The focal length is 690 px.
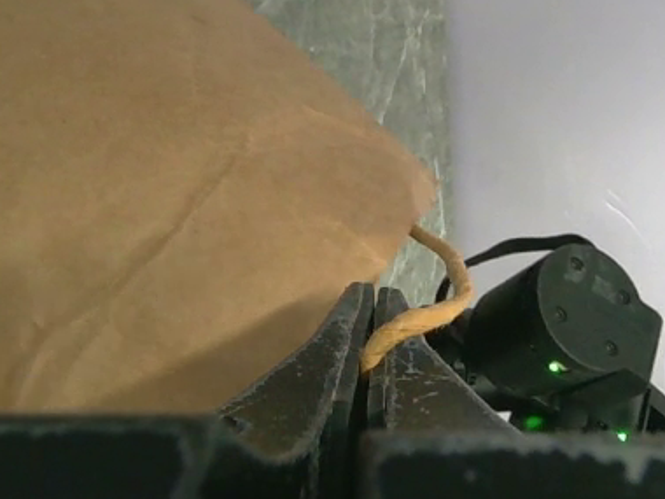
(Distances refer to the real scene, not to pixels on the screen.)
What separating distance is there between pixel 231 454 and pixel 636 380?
272 millimetres

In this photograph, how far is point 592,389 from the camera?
0.296 metres

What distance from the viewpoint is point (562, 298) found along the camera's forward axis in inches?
10.79

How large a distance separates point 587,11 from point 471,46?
157 millimetres

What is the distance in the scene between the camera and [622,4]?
2.464ft

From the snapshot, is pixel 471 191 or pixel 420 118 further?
pixel 471 191

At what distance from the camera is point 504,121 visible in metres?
0.872

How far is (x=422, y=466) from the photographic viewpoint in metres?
0.034

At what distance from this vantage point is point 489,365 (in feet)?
0.992

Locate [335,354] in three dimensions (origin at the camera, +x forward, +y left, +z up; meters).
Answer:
(0.103, -0.001, -0.015)

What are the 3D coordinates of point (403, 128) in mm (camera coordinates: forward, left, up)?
(784, -82, 140)

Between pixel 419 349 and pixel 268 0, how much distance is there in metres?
0.555

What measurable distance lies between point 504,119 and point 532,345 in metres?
0.647

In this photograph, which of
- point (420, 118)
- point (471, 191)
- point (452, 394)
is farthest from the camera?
point (471, 191)

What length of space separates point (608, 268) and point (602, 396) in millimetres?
57

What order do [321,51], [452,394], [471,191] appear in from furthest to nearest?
[471,191] → [321,51] → [452,394]

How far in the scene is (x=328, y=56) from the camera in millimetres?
671

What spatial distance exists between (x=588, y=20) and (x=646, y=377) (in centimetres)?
62.5

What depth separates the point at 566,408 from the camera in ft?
1.021

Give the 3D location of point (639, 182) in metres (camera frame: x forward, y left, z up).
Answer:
(0.784, -0.367, 0.079)

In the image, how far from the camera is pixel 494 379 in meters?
0.306

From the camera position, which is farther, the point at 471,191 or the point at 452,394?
the point at 471,191
